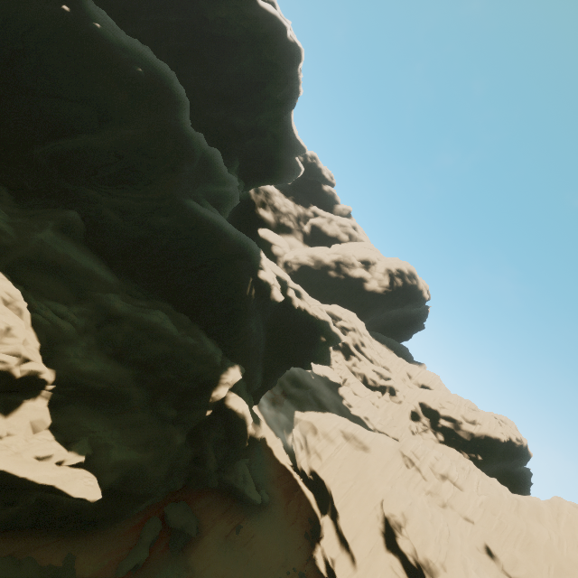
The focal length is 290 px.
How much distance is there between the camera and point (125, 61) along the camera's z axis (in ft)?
61.8

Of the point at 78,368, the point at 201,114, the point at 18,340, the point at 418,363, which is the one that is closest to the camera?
the point at 18,340

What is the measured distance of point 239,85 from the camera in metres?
38.6

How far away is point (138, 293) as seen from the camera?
22.4 m

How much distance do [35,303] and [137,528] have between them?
1598 cm

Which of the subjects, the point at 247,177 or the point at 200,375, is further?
the point at 247,177

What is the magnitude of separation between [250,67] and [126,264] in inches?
1234

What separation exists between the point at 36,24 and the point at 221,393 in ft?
82.2

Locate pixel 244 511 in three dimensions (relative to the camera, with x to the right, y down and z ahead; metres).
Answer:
(-4.27, 21.27, 27.61)

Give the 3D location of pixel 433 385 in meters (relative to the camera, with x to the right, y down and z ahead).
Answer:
(31.35, 20.80, 62.50)

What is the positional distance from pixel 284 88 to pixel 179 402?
1740 inches

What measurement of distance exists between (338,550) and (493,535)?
15.3 m

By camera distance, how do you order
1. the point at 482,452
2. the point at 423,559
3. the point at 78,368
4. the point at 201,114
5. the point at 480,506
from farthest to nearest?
the point at 482,452
the point at 201,114
the point at 480,506
the point at 423,559
the point at 78,368

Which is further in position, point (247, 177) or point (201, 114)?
point (247, 177)

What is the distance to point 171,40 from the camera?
3194cm

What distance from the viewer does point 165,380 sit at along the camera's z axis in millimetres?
18906

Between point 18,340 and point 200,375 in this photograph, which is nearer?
point 18,340

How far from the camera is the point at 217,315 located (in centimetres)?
2686

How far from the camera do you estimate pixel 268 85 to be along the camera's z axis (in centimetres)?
4044

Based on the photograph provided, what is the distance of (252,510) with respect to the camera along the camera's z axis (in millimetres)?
28578

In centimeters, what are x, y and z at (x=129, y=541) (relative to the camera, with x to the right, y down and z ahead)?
(-988, 1564, 1791)

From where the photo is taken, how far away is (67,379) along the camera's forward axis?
43.9 ft

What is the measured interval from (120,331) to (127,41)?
781 inches
